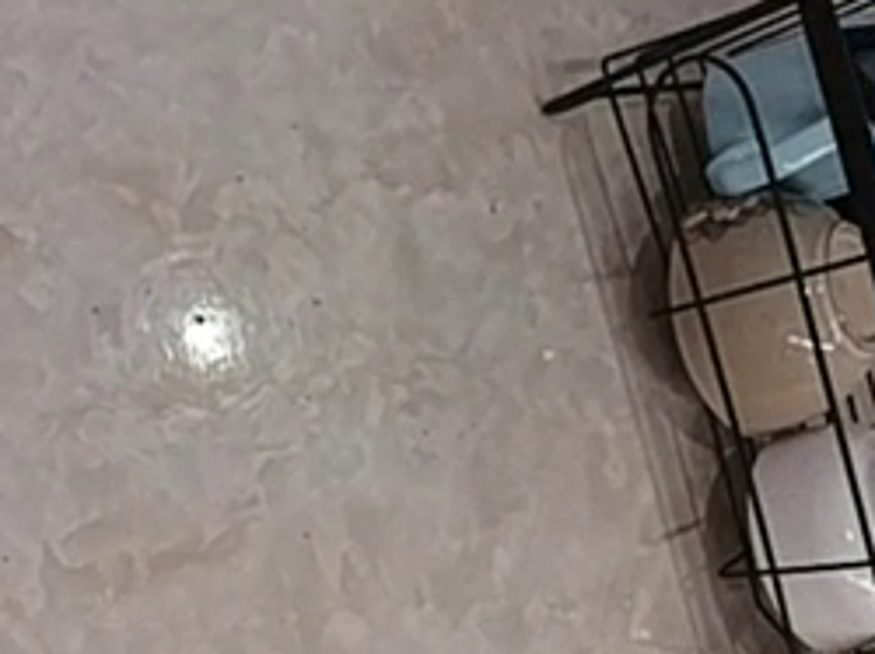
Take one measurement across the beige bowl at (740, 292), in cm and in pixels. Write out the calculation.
Physical span ≈ 10.1 cm
Edge pixels: (745, 200), (804, 423)
Span in pixels = √((804 - 745)² + (423 - 200)²) = 231 px
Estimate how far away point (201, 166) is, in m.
0.415
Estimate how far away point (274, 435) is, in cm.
40.5
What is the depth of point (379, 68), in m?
0.484
